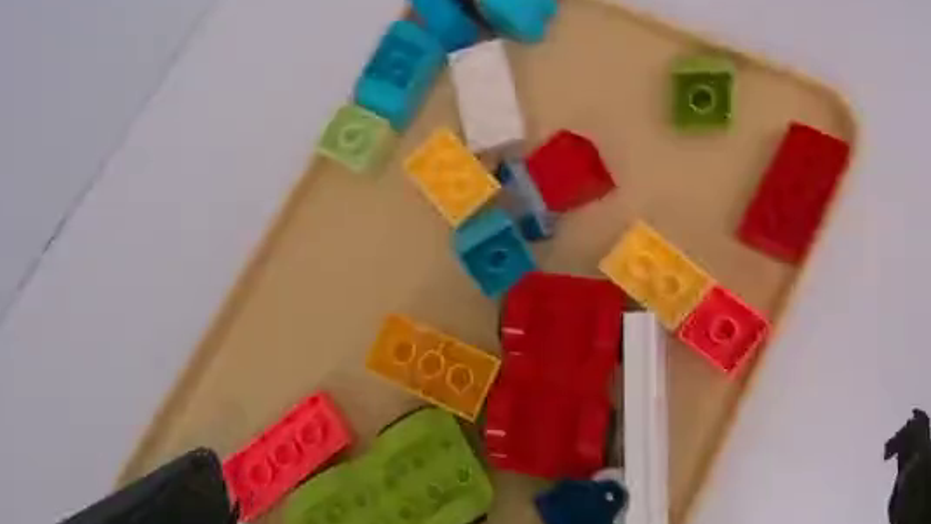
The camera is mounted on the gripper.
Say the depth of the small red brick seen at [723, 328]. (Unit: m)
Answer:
I'd say 0.321 m.
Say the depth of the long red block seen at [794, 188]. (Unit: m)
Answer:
I'd say 0.332 m.
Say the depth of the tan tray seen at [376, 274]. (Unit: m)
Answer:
I'd say 0.375 m.
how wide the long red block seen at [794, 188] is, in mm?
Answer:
Maybe 34 mm.
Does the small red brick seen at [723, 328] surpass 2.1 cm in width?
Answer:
yes
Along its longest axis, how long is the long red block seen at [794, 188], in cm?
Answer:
My estimate is 6.6 cm.
